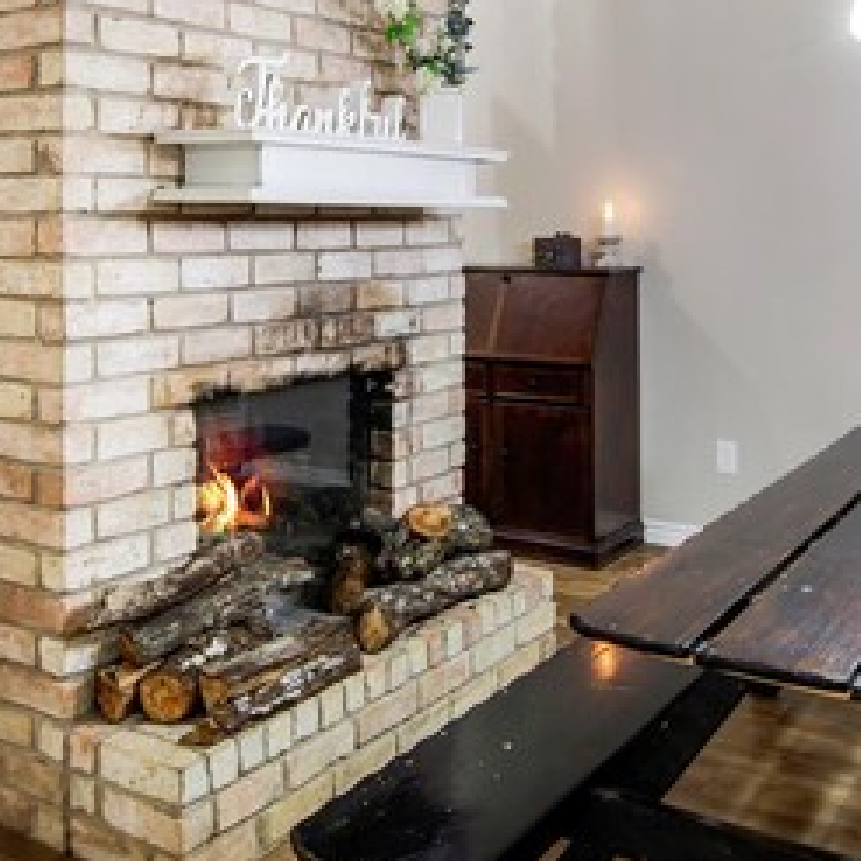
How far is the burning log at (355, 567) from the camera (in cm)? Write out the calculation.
Edge pixels: (354, 533), (343, 612)
Real span: about 19.7 cm
Span in the image = sqrt((354 - 343)^2 + (612 - 533)^2) = 80 px
Focal length: about 1160 px
Distance = focal length * real span / span in the image = 1160 * 19.7 / 80 = 285.6 cm
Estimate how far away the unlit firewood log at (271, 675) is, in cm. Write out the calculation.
Edge pixels: (201, 708), (354, 635)
Real span: about 34.3 cm
Span in the image = sqrt((354 - 201)^2 + (708 - 635)^2) = 170 px
Distance = focal length * real span / span in the image = 1160 * 34.3 / 170 = 234.0 cm
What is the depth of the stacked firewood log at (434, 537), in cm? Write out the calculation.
Edge pixels: (374, 566), (487, 520)
Real span: about 31.8 cm
Span in the image = sqrt((487 - 374)^2 + (566 - 520)^2) = 122 px
Distance = focal length * real span / span in the image = 1160 * 31.8 / 122 = 302.4 cm
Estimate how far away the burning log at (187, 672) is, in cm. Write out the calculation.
Edge pixels: (239, 622), (151, 723)
Real span: about 25.9 cm
Span in the image = sqrt((239 - 151)^2 + (723 - 622)^2) = 134 px
Distance = focal length * real span / span in the image = 1160 * 25.9 / 134 = 224.2 cm
